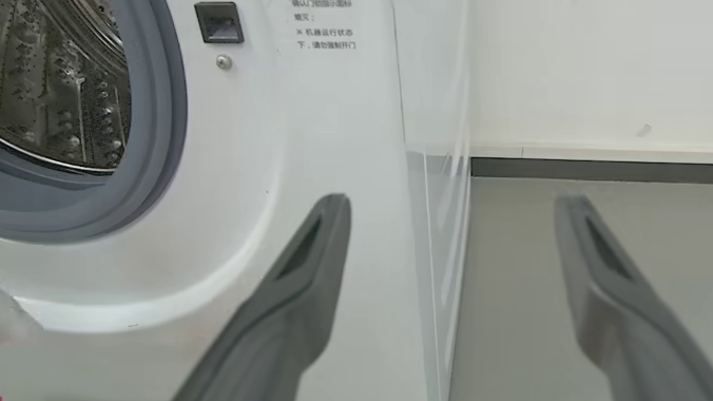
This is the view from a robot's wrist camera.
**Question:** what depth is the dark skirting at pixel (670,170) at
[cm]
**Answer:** That's 88.3 cm.

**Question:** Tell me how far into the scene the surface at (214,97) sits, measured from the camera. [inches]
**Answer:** It's about 12.9 in away.

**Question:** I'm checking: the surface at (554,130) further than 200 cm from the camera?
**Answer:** no

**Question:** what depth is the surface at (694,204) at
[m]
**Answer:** 0.844 m from the camera.

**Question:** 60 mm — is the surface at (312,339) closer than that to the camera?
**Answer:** no

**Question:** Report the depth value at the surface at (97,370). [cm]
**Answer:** 51.8 cm.

